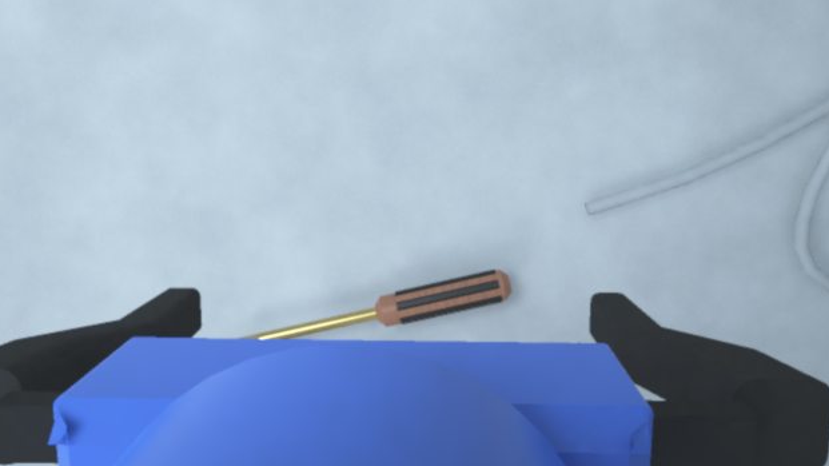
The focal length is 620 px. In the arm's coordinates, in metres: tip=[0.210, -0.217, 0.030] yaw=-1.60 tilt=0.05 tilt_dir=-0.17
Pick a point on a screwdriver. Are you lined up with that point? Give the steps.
Screwdriver: pixel (413, 305)
Going straight down, the gripper lands at: (409, 233)
Offset right in the picture ~ 0.002 m
Offset up in the picture ~ -0.029 m
Picture right, in the arm's axes = (cos(yaw), sin(yaw)) = (cos(-1.60), sin(-1.60)) = (-0.029, -1.000)
Picture up, in the arm's axes = (-sin(yaw), cos(yaw)) = (1.000, -0.029)
Move = offset right * picture right + offset up * picture up = 0.002 * (-0.029, -1.000) + (-0.029) * (1.000, -0.029) = (-0.029, -0.001) m
New position = tip + move = (0.210, -0.217) + (-0.029, -0.001) = (0.181, -0.218) m
Length of the move = sqrt((-0.029)**2 + (-0.001)**2) = 0.029 m
Lined up (within 0.02 m)? 0.029 >= 0.02, so no
